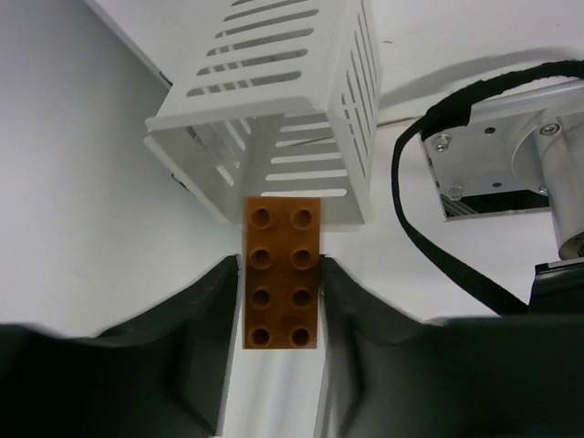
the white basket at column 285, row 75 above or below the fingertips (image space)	above
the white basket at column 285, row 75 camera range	128 mm
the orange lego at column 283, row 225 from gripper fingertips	20 mm
